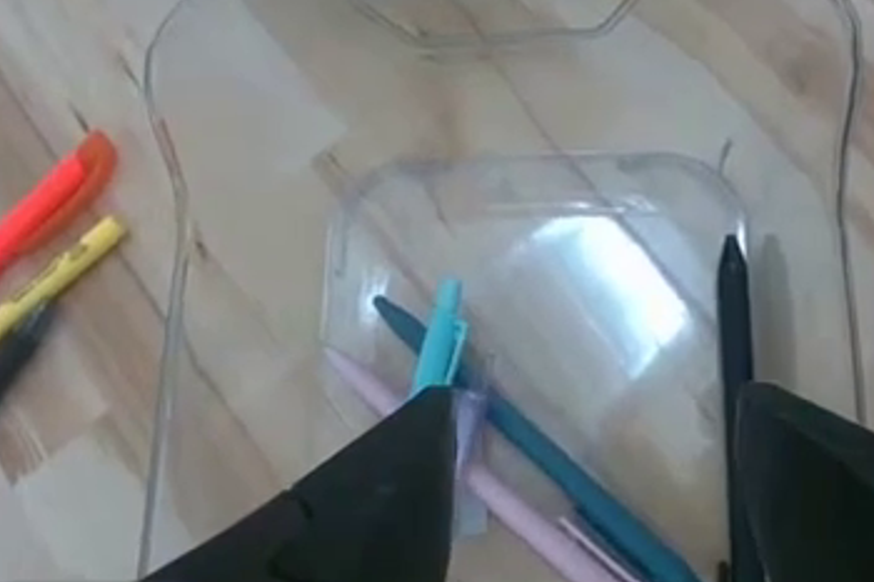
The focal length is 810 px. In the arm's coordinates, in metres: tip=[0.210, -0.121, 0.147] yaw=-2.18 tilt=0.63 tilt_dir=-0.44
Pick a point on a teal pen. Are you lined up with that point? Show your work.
Teal pen: pixel (620, 528)
Spot straight below the gripper: (612, 459)
Offset right in the image ≈ 0.002 m
Offset up in the image ≈ -0.022 m
Image right, in the arm's axes = (cos(yaw), sin(yaw)) = (cos(-2.18), sin(-2.18)) = (-0.572, -0.820)
Image up, in the arm's axes = (-sin(yaw), cos(yaw)) = (0.820, -0.572)
Move = offset right × image right + offset up × image up = 0.002 × (-0.572, -0.820) + (-0.022) × (0.820, -0.572) = (-0.019, 0.011) m
New position = tip + move = (0.210, -0.121) + (-0.019, 0.011) = (0.191, -0.110) m
Length of the move = √((-0.019)² + 0.011²) = 0.022 m
Lined up (within 0.02 m)? 0.022 ≥ 0.02, so no
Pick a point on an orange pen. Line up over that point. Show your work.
Orange pen: pixel (71, 186)
Spot straight below the gripper: (612, 459)
Offset right in the image ≈ -0.203 m
Offset up in the image ≈ 0.100 m
Image right, in the arm's axes = (cos(yaw), sin(yaw)) = (cos(-2.18), sin(-2.18)) = (-0.572, -0.820)
Image up, in the arm's axes = (-sin(yaw), cos(yaw)) = (0.820, -0.572)
Move = offset right × image right + offset up × image up = -0.203 × (-0.572, -0.820) + 0.100 × (0.820, -0.572) = (0.198, 0.109) m
New position = tip + move = (0.210, -0.121) + (0.198, 0.109) = (0.408, -0.012) m
Length of the move = √(0.198² + 0.109²) = 0.226 m
Lined up before the move (within 0.02 m)? 0.226 ≥ 0.02, so no
